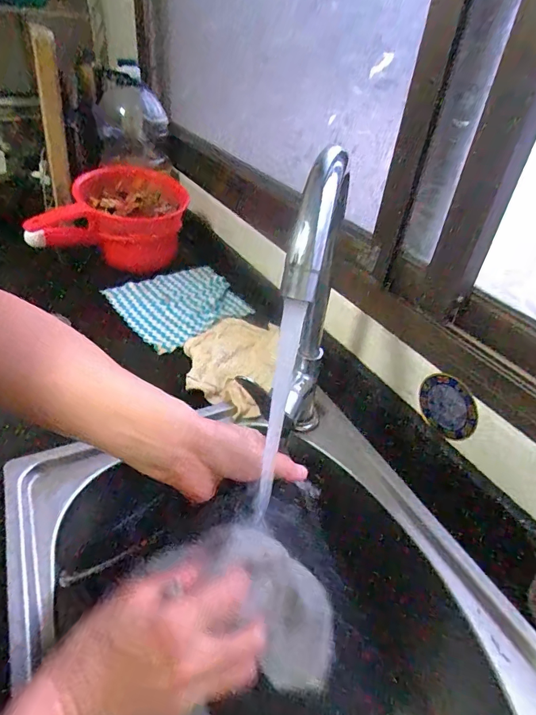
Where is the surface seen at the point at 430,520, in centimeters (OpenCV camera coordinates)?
(17.1, 17.2, 45.0)

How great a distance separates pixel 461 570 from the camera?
0.410 metres

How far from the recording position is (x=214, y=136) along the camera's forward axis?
0.866 m

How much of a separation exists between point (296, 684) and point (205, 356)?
1.361 ft

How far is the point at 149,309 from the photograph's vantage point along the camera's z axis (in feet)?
2.453

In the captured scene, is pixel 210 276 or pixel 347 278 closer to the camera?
pixel 347 278

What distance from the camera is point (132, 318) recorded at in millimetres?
716

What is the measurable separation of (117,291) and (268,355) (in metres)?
0.324

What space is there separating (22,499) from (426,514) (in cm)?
41.8

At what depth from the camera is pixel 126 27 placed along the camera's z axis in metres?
1.046

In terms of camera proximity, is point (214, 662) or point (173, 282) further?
point (173, 282)

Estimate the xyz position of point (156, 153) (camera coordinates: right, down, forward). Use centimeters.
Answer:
(-26.8, -48.7, 101.2)

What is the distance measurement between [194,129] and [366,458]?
777 mm

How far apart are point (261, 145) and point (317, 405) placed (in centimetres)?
46.7

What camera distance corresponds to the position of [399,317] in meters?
0.530

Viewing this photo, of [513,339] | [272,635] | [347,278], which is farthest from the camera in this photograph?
[347,278]

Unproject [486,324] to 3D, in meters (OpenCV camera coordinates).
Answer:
(0.237, -0.036, 0.462)

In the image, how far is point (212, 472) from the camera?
304 millimetres

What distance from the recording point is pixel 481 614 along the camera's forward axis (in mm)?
386

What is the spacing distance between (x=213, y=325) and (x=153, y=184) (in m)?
0.336

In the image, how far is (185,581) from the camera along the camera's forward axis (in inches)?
10.81

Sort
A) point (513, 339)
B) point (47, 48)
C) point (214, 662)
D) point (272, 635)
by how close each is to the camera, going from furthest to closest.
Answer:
point (47, 48), point (513, 339), point (272, 635), point (214, 662)

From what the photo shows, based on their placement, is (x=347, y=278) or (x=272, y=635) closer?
(x=272, y=635)
